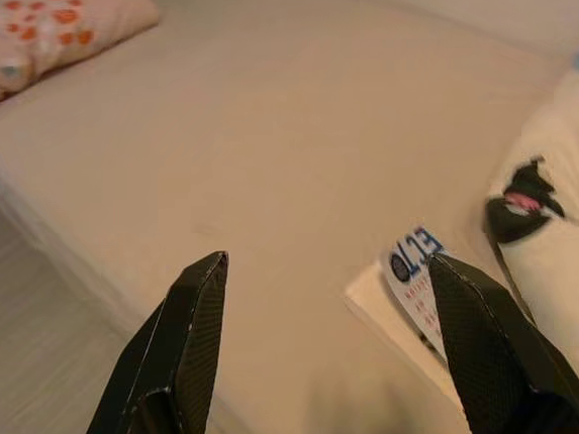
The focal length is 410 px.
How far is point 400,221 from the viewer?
51.3 cm

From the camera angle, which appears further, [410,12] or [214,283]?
[410,12]

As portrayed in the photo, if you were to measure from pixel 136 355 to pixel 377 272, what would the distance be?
414 mm

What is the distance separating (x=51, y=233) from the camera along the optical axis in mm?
587

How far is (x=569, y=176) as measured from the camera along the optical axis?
19.64 inches

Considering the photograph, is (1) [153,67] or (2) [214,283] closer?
(2) [214,283]

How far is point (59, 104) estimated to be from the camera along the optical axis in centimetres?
80.3

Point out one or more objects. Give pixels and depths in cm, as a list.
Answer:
- white booklet [416,279]: 43.0 cm

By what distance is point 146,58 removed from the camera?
33.75 inches

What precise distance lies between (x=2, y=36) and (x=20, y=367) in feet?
2.286

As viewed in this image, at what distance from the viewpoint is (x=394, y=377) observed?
40.0 cm

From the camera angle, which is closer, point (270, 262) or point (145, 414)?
point (145, 414)

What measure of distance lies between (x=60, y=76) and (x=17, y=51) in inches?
3.19

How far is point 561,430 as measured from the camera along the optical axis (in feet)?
0.212

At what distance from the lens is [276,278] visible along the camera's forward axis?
0.472m

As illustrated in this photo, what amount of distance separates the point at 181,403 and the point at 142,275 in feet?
1.506

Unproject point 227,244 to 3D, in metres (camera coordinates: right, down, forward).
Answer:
(-0.075, 0.034, 0.508)

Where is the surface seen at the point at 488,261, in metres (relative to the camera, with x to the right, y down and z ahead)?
(0.232, 0.053, 0.480)
